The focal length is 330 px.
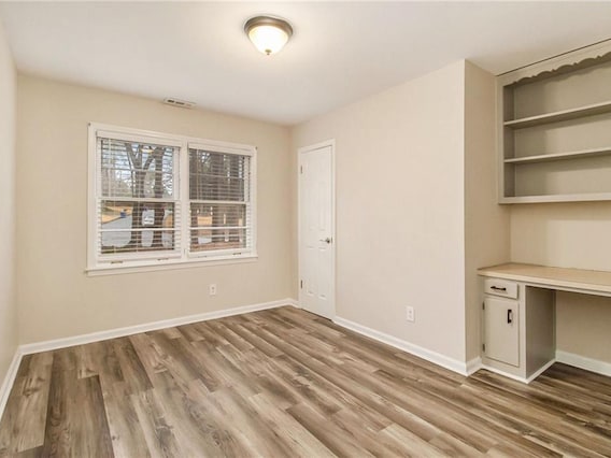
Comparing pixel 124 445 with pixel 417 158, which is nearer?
pixel 124 445

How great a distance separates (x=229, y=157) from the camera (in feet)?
14.3

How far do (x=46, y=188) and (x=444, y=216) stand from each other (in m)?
3.67

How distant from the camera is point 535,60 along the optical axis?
8.77ft

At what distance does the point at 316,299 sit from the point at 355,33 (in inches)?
121

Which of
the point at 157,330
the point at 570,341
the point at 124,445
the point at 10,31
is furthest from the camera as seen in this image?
the point at 157,330

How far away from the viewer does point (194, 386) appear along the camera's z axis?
2511 mm

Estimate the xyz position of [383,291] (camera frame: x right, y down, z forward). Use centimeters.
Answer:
(80, 64, 340)

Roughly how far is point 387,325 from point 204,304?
2.21m

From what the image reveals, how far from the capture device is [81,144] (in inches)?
131

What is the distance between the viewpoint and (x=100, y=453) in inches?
70.7

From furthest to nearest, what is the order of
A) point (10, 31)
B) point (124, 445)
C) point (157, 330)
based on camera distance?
point (157, 330) → point (10, 31) → point (124, 445)

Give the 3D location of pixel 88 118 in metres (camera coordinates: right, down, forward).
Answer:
(-2.17, -1.11, 3.36)

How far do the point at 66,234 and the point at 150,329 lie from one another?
4.25 feet

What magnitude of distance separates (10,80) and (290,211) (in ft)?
10.4

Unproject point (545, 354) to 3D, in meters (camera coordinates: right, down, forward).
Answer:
(2.02, 1.05, 2.76)

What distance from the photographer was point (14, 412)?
2172 mm

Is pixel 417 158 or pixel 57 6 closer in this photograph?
pixel 57 6

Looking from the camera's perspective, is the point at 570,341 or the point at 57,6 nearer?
the point at 57,6

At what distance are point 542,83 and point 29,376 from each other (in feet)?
16.2

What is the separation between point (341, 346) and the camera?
3257 millimetres

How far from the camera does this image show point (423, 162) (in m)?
3.00

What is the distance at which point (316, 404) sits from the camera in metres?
2.26
